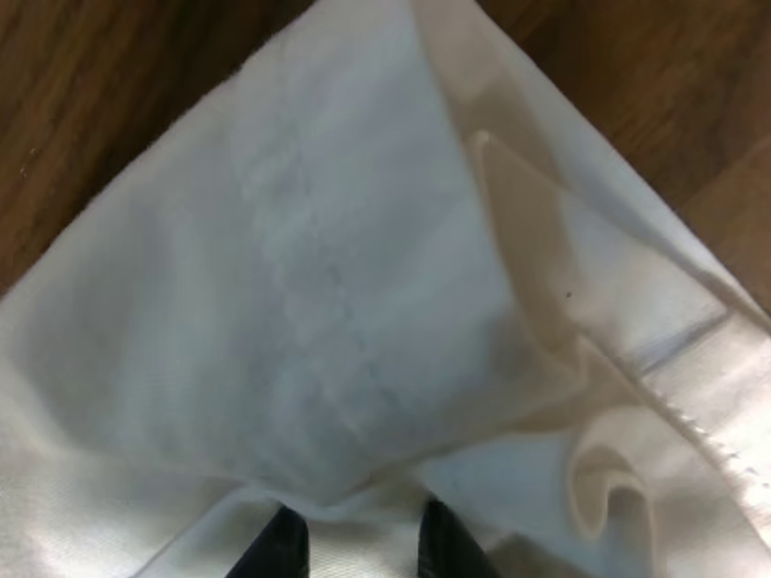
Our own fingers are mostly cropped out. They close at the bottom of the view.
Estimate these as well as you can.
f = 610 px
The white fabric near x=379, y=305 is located 0.042 m from the end effector's fingertips.
